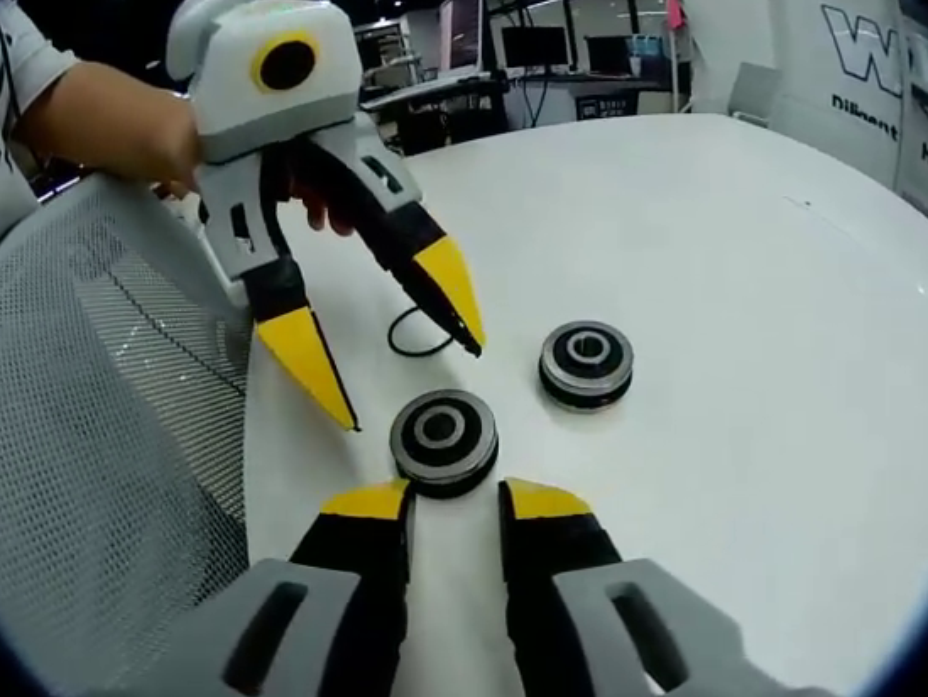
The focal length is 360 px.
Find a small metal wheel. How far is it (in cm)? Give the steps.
Pixel: (445, 440)
Opposite edges: (396, 460), (494, 427)
Size in pixels = √((494 − 396)² + (460 − 427)²) = 103 px
Real size ≈ 3.9 cm
Depth = focal length × real size / size in pixels = 360 × 3.9 / 103 = 13.6 cm
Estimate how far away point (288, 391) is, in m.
0.190
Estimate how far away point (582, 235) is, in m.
0.262
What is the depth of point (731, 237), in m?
0.224
